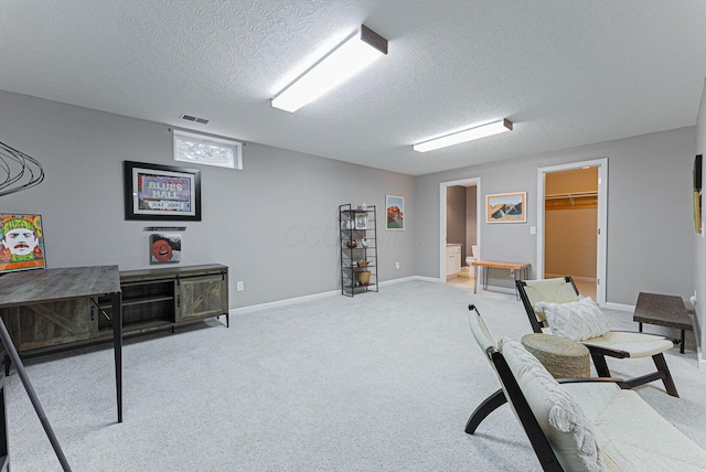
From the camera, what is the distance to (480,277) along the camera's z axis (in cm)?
595

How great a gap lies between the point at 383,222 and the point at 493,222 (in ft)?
7.07

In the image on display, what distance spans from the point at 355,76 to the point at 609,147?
4.19m

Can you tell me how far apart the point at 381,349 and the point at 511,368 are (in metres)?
1.91

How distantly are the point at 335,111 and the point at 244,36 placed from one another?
1341 mm

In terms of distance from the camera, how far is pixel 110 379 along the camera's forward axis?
2314mm

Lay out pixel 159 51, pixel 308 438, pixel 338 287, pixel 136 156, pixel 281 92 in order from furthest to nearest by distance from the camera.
pixel 338 287 → pixel 136 156 → pixel 281 92 → pixel 159 51 → pixel 308 438

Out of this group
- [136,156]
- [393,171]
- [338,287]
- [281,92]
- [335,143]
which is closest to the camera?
[281,92]

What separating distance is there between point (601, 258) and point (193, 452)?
214 inches

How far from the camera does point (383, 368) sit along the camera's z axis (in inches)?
98.0

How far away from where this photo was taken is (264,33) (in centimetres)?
195

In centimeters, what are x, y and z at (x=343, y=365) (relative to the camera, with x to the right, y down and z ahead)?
(-8, 113, 256)

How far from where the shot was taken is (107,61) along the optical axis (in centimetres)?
226

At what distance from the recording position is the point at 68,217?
3.00 metres

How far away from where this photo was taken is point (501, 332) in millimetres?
3348

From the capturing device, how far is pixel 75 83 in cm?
257

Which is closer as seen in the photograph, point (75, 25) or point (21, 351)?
point (75, 25)

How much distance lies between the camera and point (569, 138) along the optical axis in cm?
417

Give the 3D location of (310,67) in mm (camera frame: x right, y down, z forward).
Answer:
(-341, -1350, 2350)

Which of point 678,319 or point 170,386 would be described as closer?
point 170,386

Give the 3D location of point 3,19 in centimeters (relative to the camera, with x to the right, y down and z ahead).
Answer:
(-216, -134, 181)

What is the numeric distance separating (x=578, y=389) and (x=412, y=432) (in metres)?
0.91

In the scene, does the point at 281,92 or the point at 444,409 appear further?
the point at 281,92
